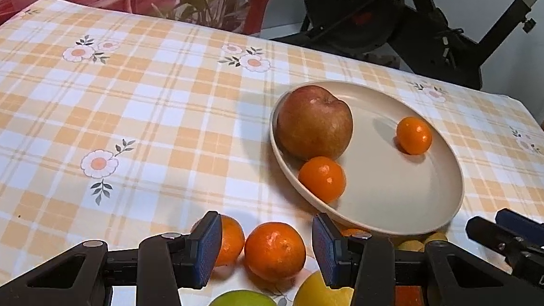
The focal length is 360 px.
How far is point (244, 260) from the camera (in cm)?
23.3
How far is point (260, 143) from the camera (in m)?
0.323
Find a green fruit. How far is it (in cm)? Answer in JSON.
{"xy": [242, 305], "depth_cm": 16.8}
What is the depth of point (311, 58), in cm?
47.4
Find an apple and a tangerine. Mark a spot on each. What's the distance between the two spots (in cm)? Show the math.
Apple: at (314, 122), depth ≈ 27.9 cm
Tangerine: at (275, 251), depth ≈ 21.0 cm
Gap in the image plane ≈ 8.7 cm
Depth gap = 27.9 − 21.0 = 6.9 cm
Distance = √(gap in the image plane² + depth gap²) = √(8.7² + 6.9²) = 11.1 cm
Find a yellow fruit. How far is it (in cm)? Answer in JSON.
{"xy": [320, 297], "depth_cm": 17.6}
